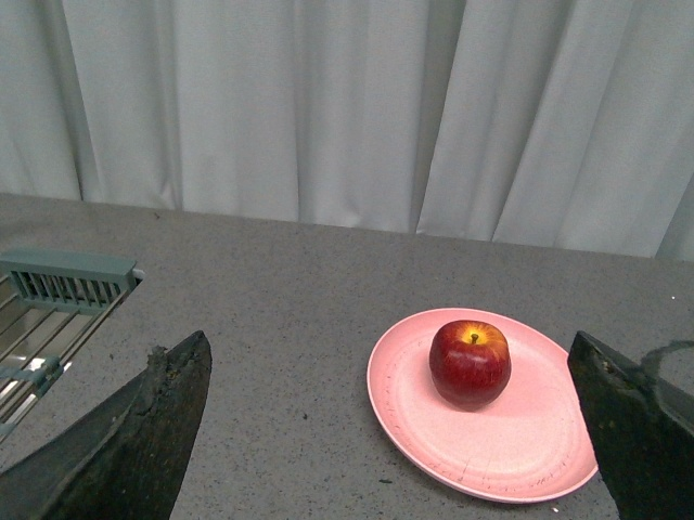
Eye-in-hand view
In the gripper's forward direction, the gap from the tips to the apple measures 8.5 inches.
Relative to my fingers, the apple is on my right.
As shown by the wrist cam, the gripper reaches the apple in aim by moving down.
